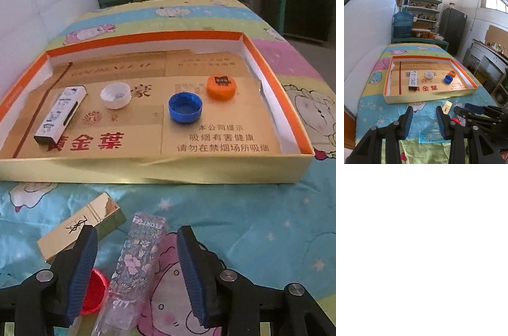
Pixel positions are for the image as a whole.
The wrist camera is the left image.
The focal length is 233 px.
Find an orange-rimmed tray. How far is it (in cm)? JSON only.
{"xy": [293, 173], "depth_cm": 14.0}
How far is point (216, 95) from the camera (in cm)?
21.0
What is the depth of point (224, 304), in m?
0.066
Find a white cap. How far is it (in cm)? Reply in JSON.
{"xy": [116, 95], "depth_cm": 22.6}
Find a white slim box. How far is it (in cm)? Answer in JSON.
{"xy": [61, 115], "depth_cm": 21.9}
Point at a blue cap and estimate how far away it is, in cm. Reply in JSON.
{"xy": [185, 108], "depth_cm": 20.3}
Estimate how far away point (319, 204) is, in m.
0.136
